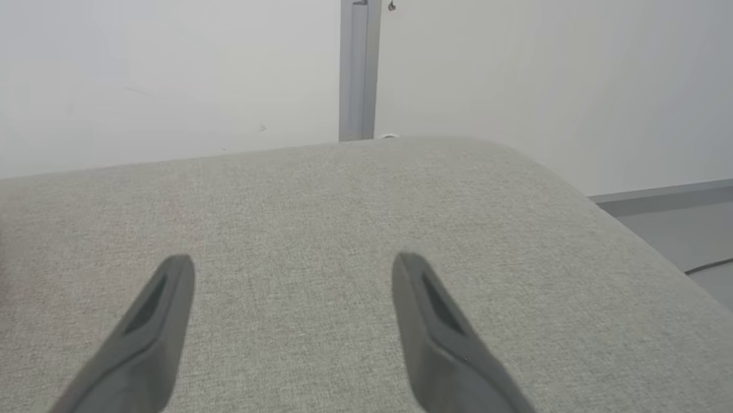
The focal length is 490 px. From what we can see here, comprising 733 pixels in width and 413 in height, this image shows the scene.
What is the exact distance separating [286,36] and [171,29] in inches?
5.44

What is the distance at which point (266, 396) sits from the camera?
0.734ft

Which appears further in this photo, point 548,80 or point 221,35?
point 548,80

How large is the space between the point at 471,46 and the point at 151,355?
0.711 m

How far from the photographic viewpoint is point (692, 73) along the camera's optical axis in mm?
902

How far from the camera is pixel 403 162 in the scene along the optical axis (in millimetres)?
433

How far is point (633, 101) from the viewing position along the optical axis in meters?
0.885

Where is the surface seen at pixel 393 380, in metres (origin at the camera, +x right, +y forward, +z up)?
(0.012, 0.239, -0.082)

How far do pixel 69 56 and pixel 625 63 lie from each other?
0.815 metres

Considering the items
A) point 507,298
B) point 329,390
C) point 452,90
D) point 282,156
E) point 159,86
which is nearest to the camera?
point 329,390

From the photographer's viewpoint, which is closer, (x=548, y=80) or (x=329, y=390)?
(x=329, y=390)

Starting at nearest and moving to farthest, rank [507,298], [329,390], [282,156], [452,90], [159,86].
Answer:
[329,390] → [507,298] → [282,156] → [159,86] → [452,90]

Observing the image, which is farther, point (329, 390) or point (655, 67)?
point (655, 67)

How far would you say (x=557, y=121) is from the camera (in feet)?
2.767

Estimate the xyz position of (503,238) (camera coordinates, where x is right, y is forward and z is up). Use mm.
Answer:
(90, 348, -20)

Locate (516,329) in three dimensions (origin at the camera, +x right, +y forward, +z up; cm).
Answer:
(7.7, 27.6, -6.4)

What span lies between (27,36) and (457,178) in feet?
1.565

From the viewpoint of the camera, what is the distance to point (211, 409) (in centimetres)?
21.5

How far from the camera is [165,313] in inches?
3.41

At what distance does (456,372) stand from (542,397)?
0.608 feet

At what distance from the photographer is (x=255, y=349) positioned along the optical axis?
245mm

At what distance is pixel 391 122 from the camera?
733 mm

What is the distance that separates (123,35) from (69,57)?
6.7 centimetres
